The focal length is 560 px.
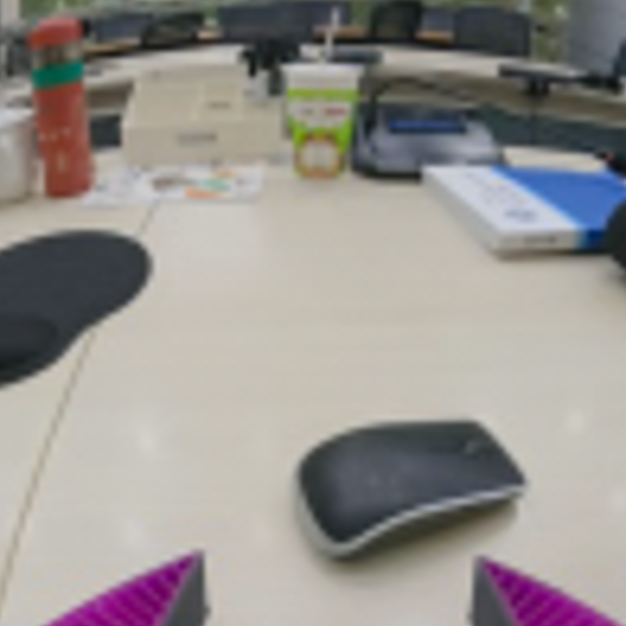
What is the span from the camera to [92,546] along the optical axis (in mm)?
228

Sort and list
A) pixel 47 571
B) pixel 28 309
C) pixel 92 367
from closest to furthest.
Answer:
pixel 47 571, pixel 92 367, pixel 28 309

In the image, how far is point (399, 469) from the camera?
24.0 centimetres

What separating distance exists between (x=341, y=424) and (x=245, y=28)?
269.1cm

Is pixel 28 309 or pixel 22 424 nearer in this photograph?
pixel 22 424

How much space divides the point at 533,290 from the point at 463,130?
0.36m

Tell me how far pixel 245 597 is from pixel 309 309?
0.755 feet

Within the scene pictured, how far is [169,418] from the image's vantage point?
11.98 inches

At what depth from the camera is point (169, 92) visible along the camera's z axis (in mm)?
750

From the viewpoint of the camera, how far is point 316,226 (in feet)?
1.76

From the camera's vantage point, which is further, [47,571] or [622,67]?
[622,67]

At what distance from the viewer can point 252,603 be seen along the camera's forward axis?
20.7 centimetres

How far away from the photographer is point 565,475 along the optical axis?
0.26 metres

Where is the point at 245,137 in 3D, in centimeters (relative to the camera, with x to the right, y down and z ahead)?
(-8.9, -23.2, 71.0)

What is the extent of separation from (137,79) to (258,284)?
51.9 centimetres

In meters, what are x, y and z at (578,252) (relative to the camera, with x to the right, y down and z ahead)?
(0.259, -0.064, 0.506)

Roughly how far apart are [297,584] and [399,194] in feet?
1.58

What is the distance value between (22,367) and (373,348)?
23.5 cm

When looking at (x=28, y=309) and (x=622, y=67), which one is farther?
(x=622, y=67)

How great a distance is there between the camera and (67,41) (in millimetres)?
545

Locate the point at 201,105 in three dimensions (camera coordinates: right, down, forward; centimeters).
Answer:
(-15.7, -29.1, 73.3)

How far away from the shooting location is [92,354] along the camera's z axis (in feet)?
1.17

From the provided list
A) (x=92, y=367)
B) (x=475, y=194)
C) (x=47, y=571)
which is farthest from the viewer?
(x=475, y=194)
